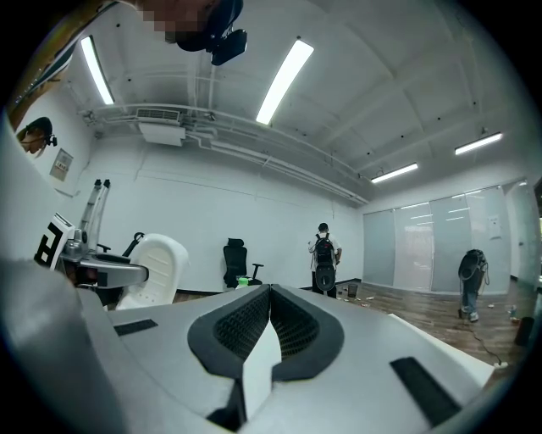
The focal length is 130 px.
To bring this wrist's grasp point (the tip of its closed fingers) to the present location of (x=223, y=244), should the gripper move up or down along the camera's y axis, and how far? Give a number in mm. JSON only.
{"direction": "down", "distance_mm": 407}

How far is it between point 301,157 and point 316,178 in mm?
808

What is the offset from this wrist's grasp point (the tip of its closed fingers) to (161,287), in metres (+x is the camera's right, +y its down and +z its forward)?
(-0.172, 0.055, 0.046)

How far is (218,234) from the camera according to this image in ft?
7.68

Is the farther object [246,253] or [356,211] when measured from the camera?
[356,211]

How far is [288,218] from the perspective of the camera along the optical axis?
303.8cm

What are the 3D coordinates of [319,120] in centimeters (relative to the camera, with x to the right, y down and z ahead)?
(105.7, -225.7, 236.6)

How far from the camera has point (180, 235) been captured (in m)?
2.05

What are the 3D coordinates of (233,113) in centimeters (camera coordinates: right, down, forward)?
(-83.0, -226.0, 216.1)

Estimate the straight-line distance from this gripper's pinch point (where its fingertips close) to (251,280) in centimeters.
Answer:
225.4

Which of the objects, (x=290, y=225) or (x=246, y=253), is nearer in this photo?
(x=246, y=253)

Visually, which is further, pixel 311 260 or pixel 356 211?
pixel 356 211

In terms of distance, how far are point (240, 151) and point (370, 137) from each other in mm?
3245

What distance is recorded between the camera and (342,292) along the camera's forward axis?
9.003 ft

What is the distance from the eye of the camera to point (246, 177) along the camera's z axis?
2.74 m

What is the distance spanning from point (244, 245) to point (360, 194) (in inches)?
174.23

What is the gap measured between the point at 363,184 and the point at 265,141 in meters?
3.81

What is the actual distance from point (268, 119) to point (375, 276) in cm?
500.4

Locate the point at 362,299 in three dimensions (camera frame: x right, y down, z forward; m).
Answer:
(1.985, 1.757, 2.243)

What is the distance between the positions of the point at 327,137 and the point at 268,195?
6.710 ft

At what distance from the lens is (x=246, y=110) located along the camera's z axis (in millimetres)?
2123

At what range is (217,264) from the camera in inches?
89.07

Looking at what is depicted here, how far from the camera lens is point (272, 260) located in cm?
272.7

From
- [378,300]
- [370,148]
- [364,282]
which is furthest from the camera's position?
[364,282]

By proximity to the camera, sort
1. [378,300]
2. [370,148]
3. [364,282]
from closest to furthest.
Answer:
[378,300] → [370,148] → [364,282]

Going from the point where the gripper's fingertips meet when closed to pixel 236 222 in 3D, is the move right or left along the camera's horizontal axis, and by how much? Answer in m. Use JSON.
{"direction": "left", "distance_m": 0.721}

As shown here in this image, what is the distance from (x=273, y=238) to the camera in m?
2.80
